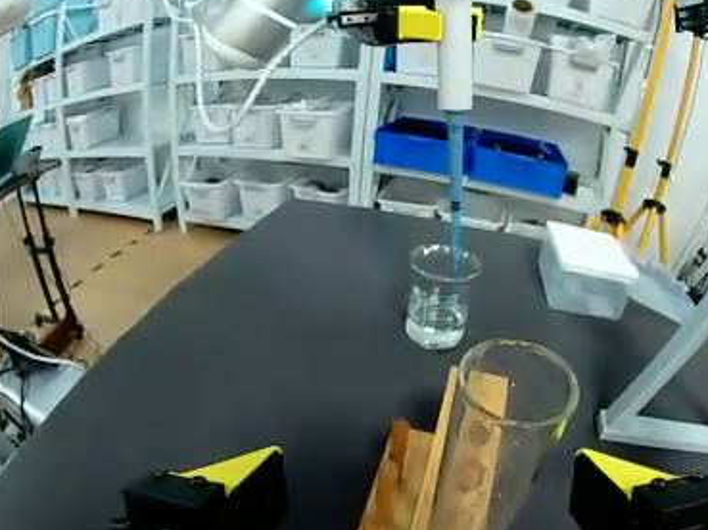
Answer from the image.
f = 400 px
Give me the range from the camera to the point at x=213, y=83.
about 241.5 centimeters
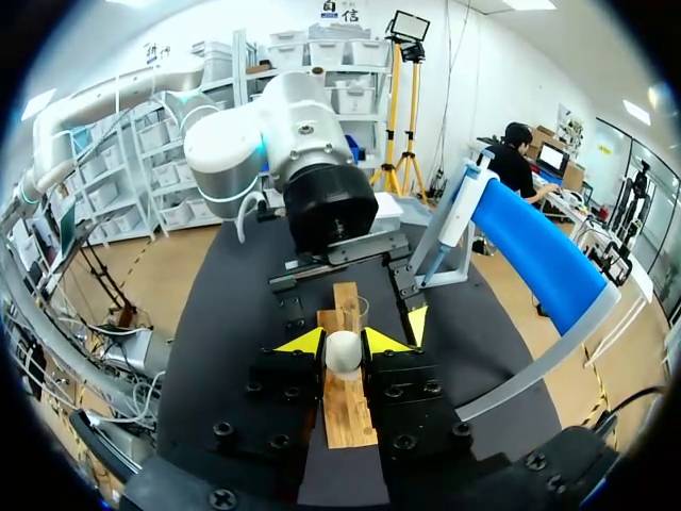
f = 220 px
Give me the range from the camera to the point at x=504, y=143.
about 122.6 centimeters
